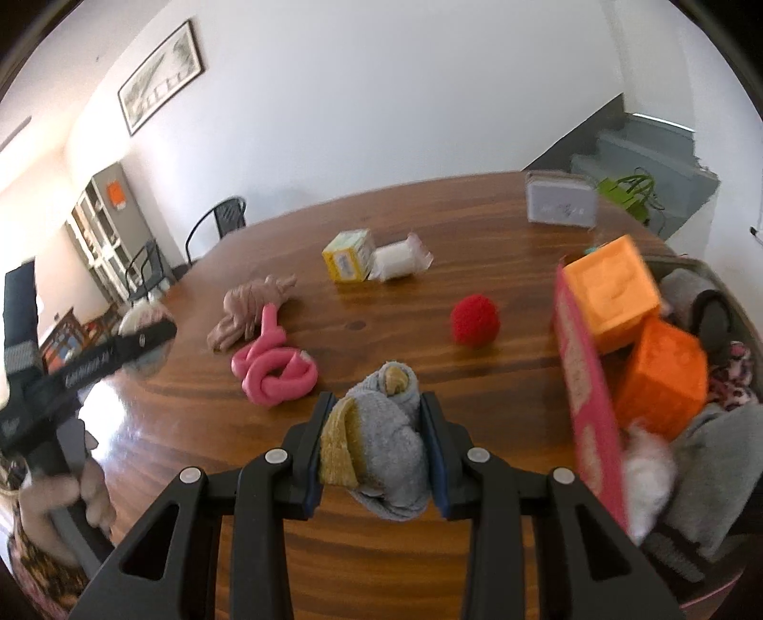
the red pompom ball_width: 0.04 m
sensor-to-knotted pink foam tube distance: 0.24 m
